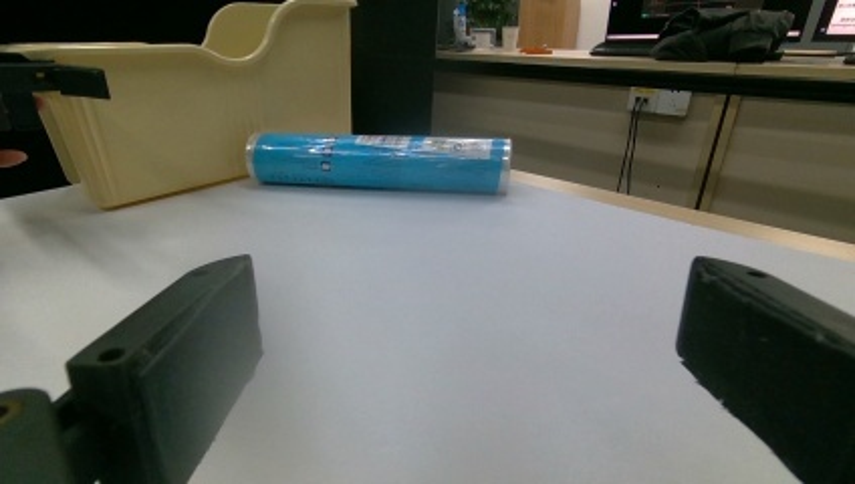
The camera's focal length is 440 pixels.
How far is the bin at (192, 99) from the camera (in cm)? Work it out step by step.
Real size ≈ 33.6 cm
Opposite edges: (48, 129), (350, 72)
Size in pixels = √((350 − 48)² + (129 − 72)²) = 307 px
Distance = focal length × real size / size in pixels = 440 × 33.6 / 307 = 48.2 cm
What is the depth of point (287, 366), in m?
0.25
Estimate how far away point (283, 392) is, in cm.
22.8
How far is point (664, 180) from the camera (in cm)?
147.9
